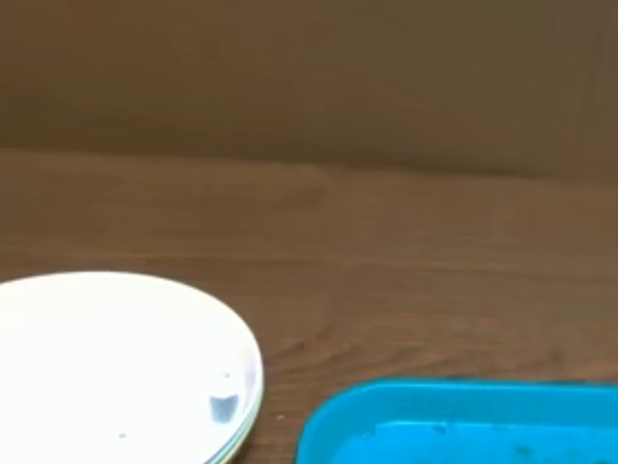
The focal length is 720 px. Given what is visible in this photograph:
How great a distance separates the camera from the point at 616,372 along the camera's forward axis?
375 mm

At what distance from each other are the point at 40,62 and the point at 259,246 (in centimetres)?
28.7

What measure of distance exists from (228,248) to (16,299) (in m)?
0.14

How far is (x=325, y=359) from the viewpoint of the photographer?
0.39 m

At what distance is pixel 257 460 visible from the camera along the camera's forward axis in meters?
0.32

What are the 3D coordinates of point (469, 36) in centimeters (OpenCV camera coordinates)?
(12.6, -15.2, 55.7)

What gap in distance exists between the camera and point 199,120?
640 millimetres

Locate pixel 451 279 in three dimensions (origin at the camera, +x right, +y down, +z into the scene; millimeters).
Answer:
(93, 31, 460)

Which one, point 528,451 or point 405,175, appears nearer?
point 528,451

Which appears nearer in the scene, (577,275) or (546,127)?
(577,275)

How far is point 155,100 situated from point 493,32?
0.29m

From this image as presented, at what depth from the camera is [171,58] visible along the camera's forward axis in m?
0.61

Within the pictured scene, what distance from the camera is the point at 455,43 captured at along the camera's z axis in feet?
1.84

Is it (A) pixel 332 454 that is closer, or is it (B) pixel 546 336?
(A) pixel 332 454

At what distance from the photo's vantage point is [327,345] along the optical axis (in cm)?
39.8

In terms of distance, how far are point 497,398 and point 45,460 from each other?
207 millimetres

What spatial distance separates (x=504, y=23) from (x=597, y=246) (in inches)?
7.33

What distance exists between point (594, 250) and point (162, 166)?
0.35 metres

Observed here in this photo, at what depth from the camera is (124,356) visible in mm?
378

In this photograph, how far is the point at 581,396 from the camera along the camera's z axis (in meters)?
0.34

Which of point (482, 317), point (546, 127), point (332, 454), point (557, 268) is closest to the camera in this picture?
point (332, 454)

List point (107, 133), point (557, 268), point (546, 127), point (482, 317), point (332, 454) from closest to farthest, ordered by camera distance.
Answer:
point (332, 454) → point (482, 317) → point (557, 268) → point (546, 127) → point (107, 133)

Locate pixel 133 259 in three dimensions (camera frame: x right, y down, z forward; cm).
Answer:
(-11.4, 1.9, 48.3)
